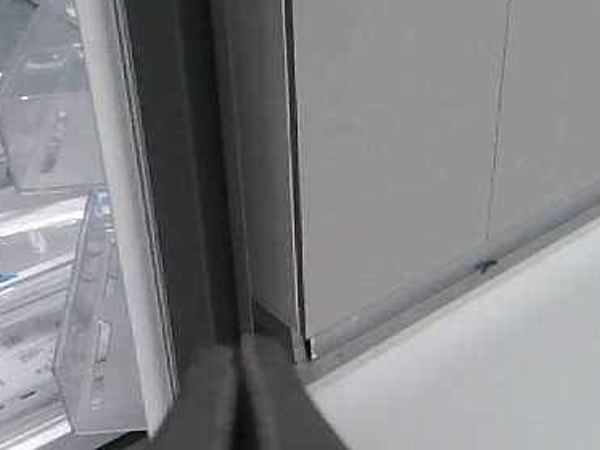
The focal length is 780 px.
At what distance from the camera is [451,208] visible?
60.11 inches

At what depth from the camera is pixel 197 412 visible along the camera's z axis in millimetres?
92

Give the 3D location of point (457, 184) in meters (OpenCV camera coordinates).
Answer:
(0.296, -0.078, 1.511)

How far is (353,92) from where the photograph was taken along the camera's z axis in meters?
1.213

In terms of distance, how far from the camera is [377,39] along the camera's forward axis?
1195 millimetres

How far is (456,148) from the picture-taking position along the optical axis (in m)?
1.460

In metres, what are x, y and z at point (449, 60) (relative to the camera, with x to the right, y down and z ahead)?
(0.251, -0.278, 1.337)

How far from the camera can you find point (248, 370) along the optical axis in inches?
4.07

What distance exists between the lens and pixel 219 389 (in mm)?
97

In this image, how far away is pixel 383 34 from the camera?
1200 mm

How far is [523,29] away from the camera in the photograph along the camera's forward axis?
1442 millimetres

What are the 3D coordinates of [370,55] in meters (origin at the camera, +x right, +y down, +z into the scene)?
(0.108, -0.260, 1.202)
